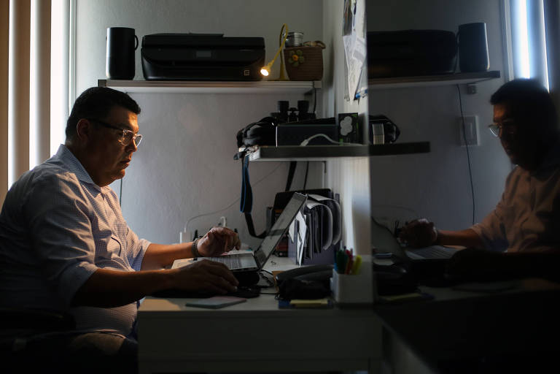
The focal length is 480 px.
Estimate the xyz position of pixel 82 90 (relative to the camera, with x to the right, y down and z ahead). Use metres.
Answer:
(-1.05, -0.51, 2.58)

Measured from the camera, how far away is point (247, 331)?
1207 millimetres

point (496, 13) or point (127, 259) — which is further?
point (127, 259)

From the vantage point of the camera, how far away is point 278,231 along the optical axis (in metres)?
1.73

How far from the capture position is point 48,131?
2.26 meters

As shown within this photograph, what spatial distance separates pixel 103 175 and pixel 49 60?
2.88ft

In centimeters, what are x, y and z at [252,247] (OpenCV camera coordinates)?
(-15, 32, 258)

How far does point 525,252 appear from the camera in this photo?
71cm

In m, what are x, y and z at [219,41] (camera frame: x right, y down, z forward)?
(-0.29, -0.70, 2.32)

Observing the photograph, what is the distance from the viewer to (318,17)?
2672 millimetres

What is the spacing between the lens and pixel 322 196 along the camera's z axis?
2.07m

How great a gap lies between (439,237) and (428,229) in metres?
0.04

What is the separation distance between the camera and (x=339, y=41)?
1960mm

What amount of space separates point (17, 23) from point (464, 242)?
1.98m

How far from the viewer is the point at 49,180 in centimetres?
144

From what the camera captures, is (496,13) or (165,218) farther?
(165,218)

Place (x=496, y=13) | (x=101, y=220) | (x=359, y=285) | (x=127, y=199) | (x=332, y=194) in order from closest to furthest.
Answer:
(x=496, y=13) < (x=359, y=285) < (x=101, y=220) < (x=332, y=194) < (x=127, y=199)

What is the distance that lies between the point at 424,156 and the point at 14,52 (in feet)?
5.81

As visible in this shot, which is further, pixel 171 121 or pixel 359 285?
pixel 171 121

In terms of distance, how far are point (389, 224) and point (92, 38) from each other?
214 centimetres

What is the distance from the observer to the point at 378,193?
1.21 meters

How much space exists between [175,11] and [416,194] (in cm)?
205

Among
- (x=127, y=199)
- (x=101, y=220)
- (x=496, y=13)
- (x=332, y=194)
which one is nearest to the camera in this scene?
(x=496, y=13)
